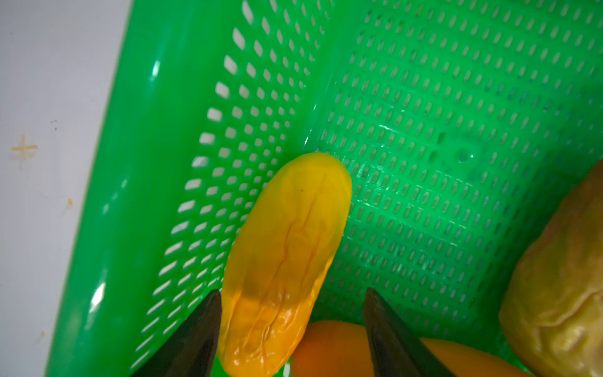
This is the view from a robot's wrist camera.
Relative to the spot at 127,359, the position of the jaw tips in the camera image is higher.
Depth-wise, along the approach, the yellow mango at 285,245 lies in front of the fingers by 12 millimeters.
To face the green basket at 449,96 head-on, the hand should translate 95 millimeters to the right and 74 millimeters up.
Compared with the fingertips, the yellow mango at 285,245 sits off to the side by 4 millimeters to the left.
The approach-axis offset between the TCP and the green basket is 76 millimeters.
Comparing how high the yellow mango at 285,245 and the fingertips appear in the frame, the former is higher.
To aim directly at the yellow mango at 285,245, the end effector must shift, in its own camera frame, up.
